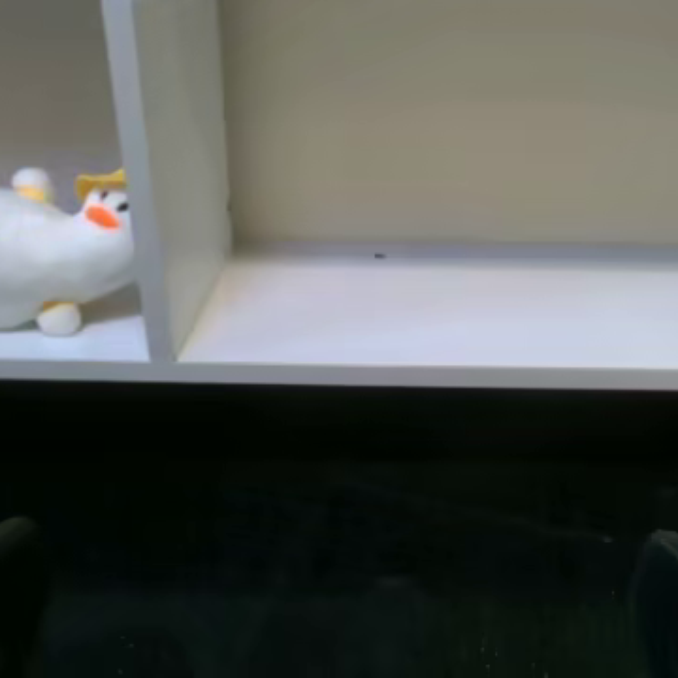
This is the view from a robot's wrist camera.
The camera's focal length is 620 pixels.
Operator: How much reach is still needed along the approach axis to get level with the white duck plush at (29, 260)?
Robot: About 208 mm
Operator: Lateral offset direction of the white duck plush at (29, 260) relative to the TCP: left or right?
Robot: Left
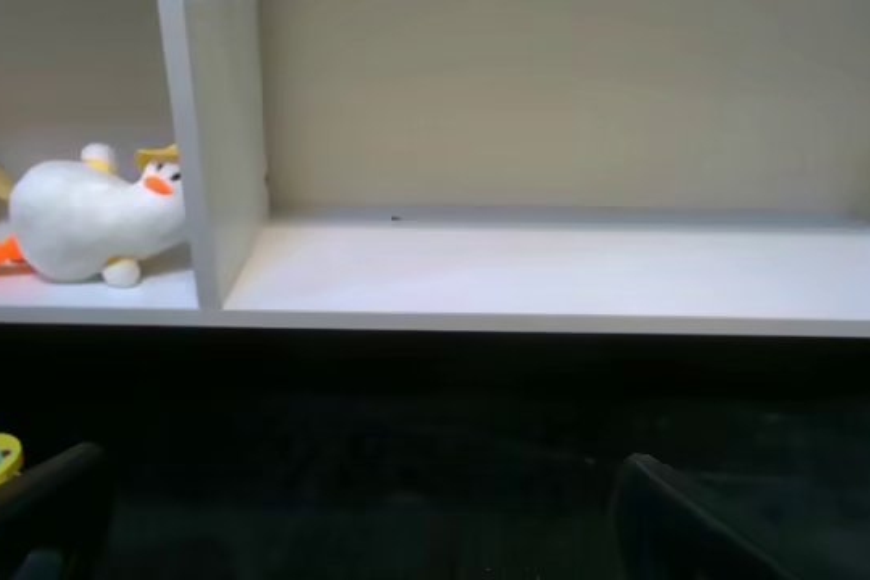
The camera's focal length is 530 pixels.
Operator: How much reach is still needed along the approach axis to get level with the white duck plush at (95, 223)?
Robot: About 208 mm
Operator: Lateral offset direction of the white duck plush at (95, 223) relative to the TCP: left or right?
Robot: Left
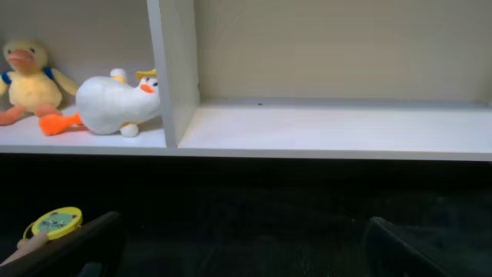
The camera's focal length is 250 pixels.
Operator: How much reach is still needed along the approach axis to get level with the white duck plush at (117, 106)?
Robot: About 208 mm
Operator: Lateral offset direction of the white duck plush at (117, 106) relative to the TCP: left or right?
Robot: Left
